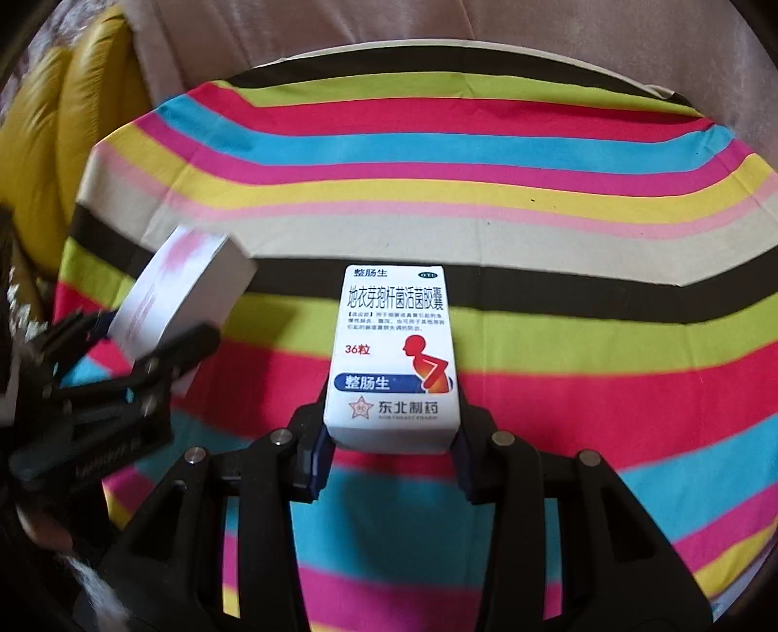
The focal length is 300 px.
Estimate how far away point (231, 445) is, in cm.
16.8
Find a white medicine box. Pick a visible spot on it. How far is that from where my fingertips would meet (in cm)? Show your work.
Where the fingertips would meet: pixel (393, 387), depth ~ 12.9 cm
White medicine box: pixel (393, 354), depth ~ 10.2 cm
Forward = object depth - fingertip depth = 10.2 - 12.9 = -2.7 cm
Right of the fingertips ~ 0.0 cm
Down from the fingertips ~ -2.0 cm
Straight-line distance = sqrt(forward**2 + right**2 + down**2) = sqrt((-2.7)**2 + 0.0**2 + (-2.0)**2) = 3.4 cm
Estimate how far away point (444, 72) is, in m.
0.328
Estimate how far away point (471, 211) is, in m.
0.281
